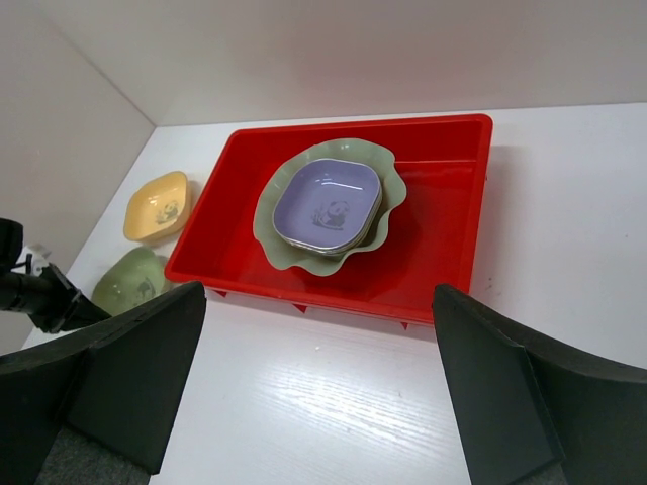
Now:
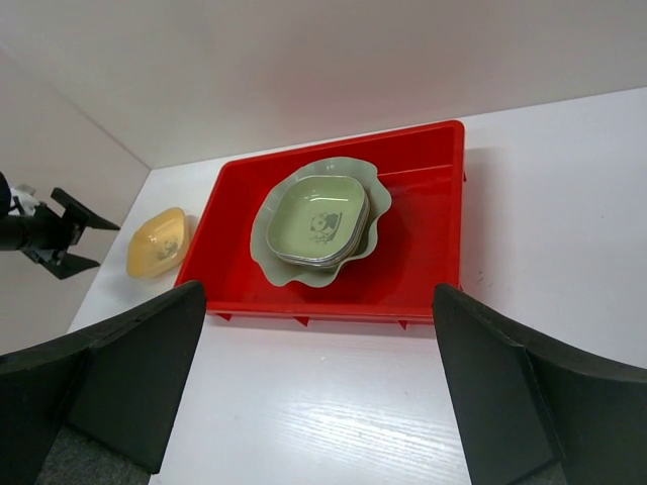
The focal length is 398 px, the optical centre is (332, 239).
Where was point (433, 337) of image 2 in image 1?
[433, 340]
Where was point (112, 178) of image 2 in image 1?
[115, 132]
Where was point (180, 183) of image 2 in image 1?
[185, 145]
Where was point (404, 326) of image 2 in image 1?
[405, 326]
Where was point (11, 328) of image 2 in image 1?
hidden
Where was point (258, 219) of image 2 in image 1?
[264, 196]
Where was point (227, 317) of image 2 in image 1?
[223, 294]
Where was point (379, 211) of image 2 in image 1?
[392, 203]
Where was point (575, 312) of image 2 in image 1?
[585, 334]
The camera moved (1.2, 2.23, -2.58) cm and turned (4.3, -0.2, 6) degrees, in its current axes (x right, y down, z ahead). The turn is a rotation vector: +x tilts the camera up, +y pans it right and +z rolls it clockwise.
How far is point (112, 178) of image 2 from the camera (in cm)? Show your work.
Match in image 1: (115, 132)
Lens distortion: small
Corrected for the turn = (115, 132) rotated by (-4.3, 0.2, -6) degrees = (112, 186)
Parallax in y = 186 − 178 = 8 px, too small to triangulate
Depth by eye ≈ 92.1 cm
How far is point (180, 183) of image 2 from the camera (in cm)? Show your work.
Match in image 1: (185, 145)
Lens distortion: small
Corrected for the turn = (185, 145) rotated by (-4.3, 0.2, -6) degrees = (181, 192)
Parallax in y = 192 − 183 = 9 px, too small to triangulate
Depth by eye ≈ 91.9 cm
